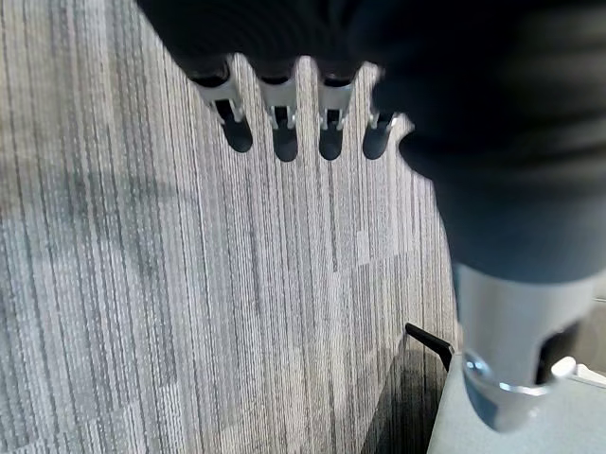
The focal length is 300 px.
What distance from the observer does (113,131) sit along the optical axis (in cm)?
29.1

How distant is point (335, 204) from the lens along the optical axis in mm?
515

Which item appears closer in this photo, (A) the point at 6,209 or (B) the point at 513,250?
(B) the point at 513,250

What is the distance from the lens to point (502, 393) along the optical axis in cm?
9.2

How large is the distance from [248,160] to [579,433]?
1.988 feet

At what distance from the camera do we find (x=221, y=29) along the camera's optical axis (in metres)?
0.07

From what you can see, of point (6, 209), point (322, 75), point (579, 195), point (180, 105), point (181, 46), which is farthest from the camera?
point (180, 105)

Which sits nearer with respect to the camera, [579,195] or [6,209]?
[579,195]

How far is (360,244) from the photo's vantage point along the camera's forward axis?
1.871 ft

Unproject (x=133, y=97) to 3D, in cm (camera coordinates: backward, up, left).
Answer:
(-30.1, 15.0, 17.9)

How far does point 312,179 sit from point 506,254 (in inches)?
16.87

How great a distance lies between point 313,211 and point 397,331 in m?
0.38

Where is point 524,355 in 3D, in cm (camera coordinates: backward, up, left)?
(-7.9, -3.0, -5.8)

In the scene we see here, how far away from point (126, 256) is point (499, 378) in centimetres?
32.6

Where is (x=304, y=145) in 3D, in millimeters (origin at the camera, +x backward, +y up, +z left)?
(-462, 156, 6)

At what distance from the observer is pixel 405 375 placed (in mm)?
711

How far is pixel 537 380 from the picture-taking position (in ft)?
0.28

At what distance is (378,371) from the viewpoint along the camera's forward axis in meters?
0.63

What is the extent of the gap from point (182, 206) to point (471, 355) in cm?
32.6

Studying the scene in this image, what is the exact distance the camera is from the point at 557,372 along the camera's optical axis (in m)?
0.08

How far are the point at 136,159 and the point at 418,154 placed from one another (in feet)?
1.06

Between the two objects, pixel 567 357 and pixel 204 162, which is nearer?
pixel 567 357

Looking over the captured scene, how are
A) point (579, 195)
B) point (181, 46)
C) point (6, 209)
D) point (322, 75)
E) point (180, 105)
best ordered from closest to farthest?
point (579, 195), point (181, 46), point (322, 75), point (6, 209), point (180, 105)
